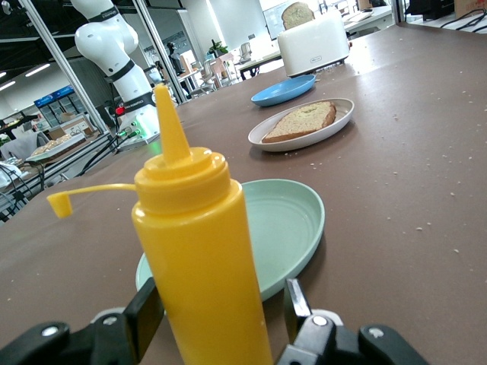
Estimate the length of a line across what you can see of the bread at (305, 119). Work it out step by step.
Actual size ≈ 13.6 cm
Endpoints: (266, 134), (335, 108)
Size in the image = √((335 − 266)² + (134 − 108)²) = 74 px
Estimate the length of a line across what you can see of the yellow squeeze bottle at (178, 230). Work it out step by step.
Actual size ≈ 4.2 cm
Endpoints: (139, 238), (247, 219)
Size in the image = √((247 − 139)² + (238 − 219)²) = 110 px
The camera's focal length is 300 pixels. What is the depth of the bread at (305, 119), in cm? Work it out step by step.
Distance = focal length × actual size / size in the image = 300 × 13.6 / 74 = 55.1 cm
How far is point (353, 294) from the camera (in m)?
0.214
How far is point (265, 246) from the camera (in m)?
0.289
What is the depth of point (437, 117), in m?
0.408
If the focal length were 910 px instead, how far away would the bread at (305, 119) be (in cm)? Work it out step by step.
Distance = focal length × actual size / size in the image = 910 × 13.6 / 74 = 167.2 cm
